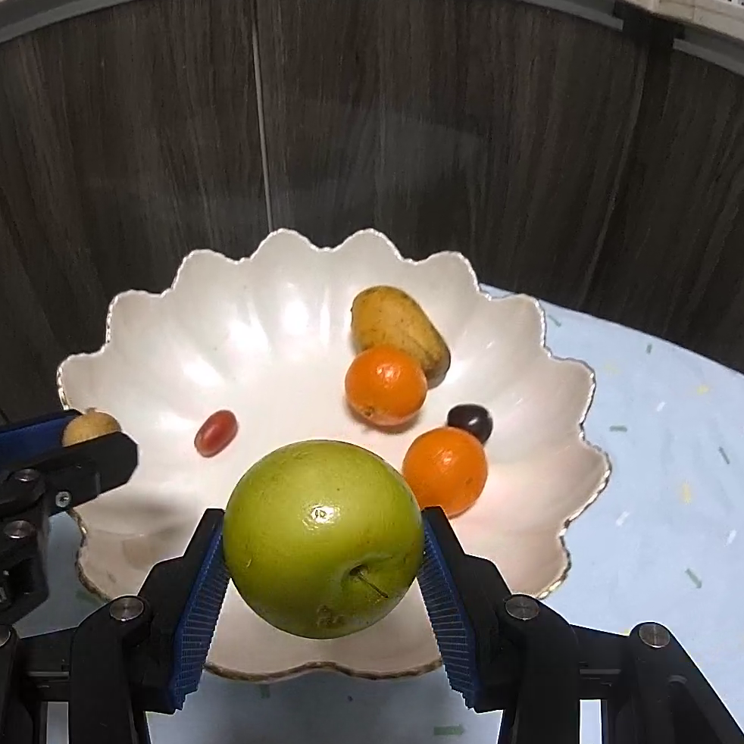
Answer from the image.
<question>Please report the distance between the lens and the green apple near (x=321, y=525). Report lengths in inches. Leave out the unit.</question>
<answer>4</answer>
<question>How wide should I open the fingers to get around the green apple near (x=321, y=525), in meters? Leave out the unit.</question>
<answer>0.04</answer>
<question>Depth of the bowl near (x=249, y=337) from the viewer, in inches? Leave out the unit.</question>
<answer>12</answer>
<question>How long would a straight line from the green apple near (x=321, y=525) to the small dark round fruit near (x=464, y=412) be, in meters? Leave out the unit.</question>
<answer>0.19</answer>
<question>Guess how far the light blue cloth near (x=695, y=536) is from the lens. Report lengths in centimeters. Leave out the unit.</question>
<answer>22</answer>
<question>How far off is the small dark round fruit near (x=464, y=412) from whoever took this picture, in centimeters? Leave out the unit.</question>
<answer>26</answer>
